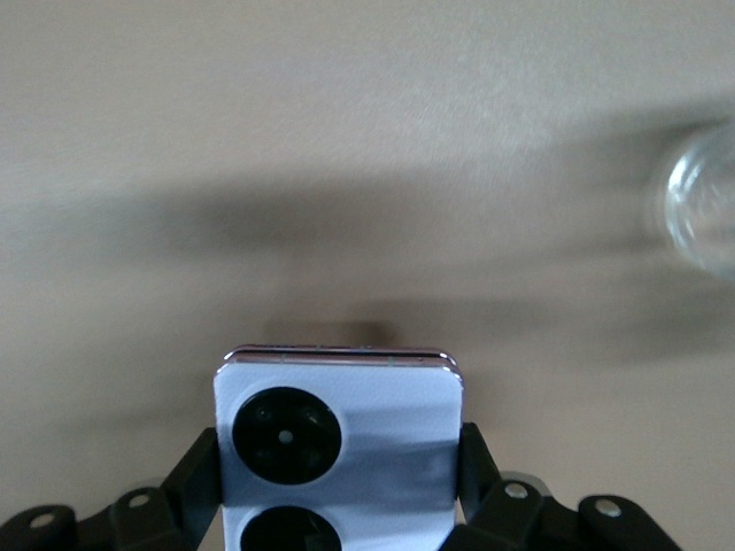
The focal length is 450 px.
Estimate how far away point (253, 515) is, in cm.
14.0
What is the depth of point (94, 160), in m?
0.18
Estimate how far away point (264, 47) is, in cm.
16.8
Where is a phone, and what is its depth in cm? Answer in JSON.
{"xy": [339, 431], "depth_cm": 13.3}
